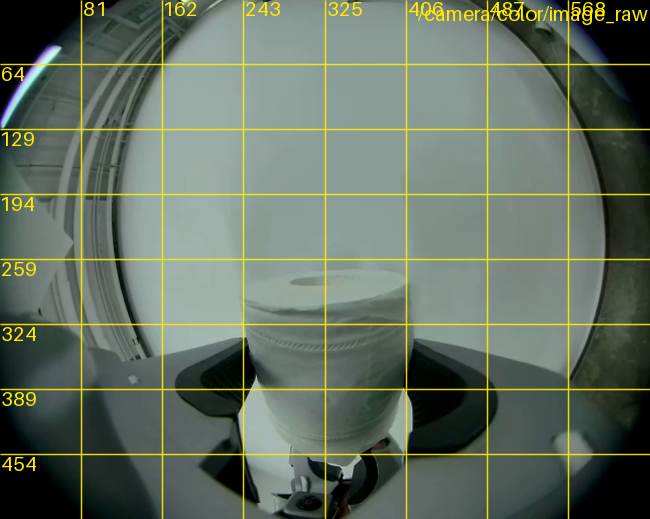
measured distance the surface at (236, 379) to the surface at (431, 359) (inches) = 4.3
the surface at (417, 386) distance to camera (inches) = 2.8
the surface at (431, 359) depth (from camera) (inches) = 2.4
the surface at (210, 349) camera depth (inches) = 2.7
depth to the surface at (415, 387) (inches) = 2.8
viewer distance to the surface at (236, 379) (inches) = 2.7
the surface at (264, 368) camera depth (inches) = 3.0
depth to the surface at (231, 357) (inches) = 2.7
